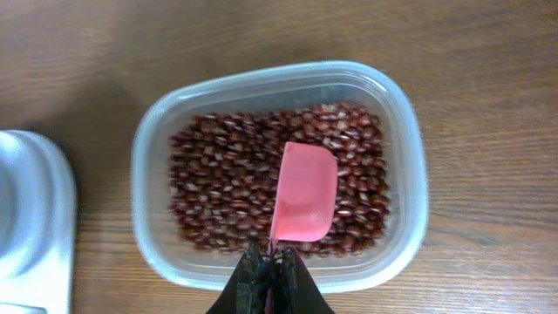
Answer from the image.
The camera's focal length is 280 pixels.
The left/right displacement of the scale at (37, 186) relative to the tool tip is 20.9 centimetres to the left.
The TCP, moving up or down in the tool frame to center on the bowl at (288, 87), needs to go 4.1 centimetres up.
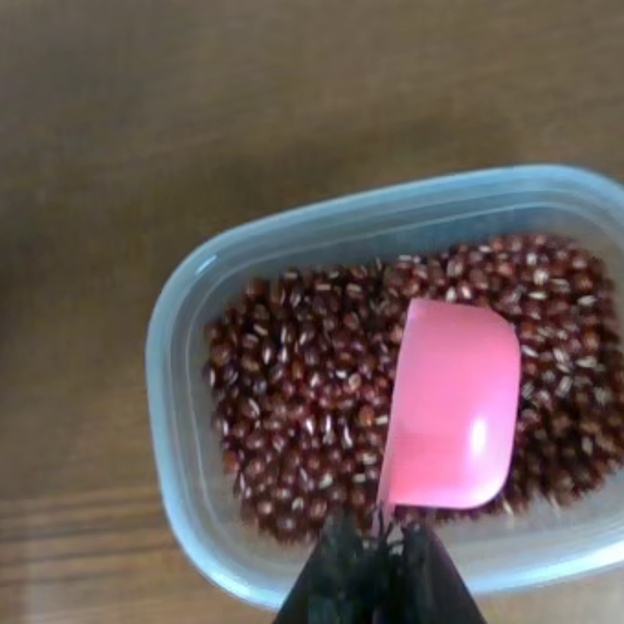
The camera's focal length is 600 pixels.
The left/right displacement of the bowl at (540, 547) relative to the tool tip is 4.3 centimetres to the right.
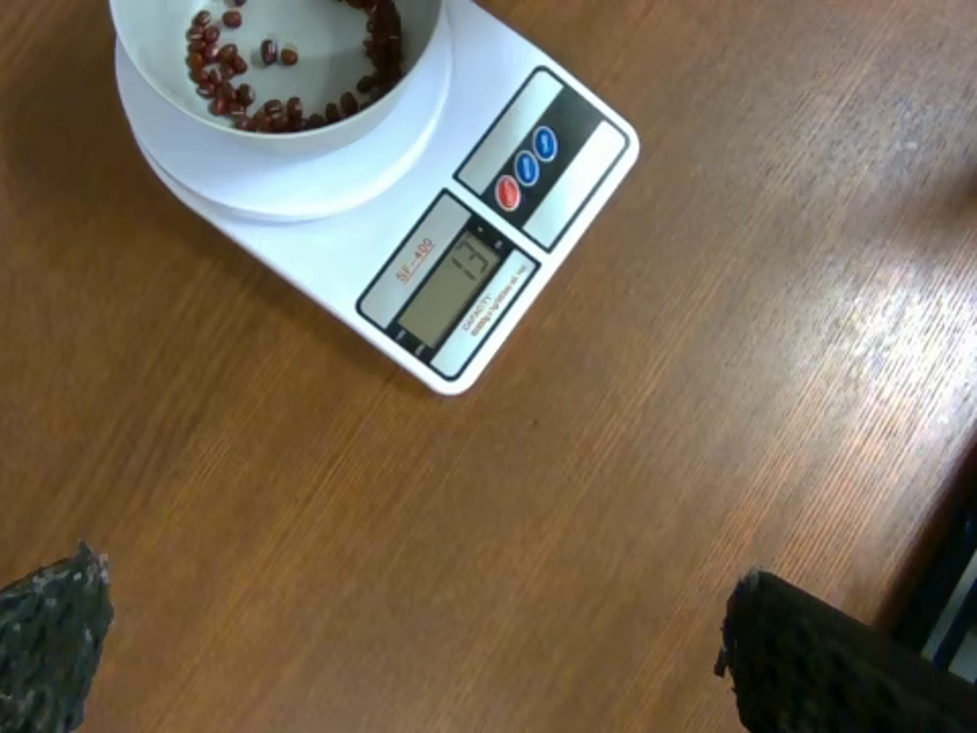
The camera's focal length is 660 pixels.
The left/right displacement of the scale at (420, 224) relative to the tool tip is 0.3 centimetres to the left.
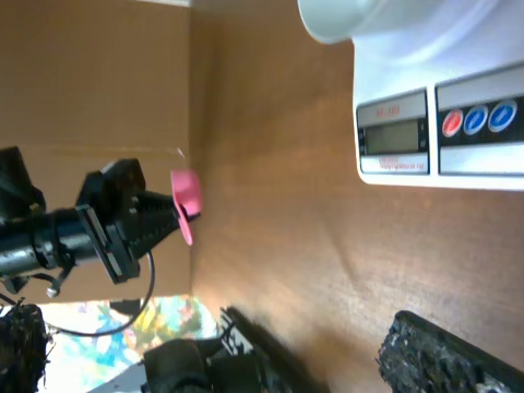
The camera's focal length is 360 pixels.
The left/right displacement of the scale at (462, 88) relative to the tool tip is 13.7 centimetres to the right.
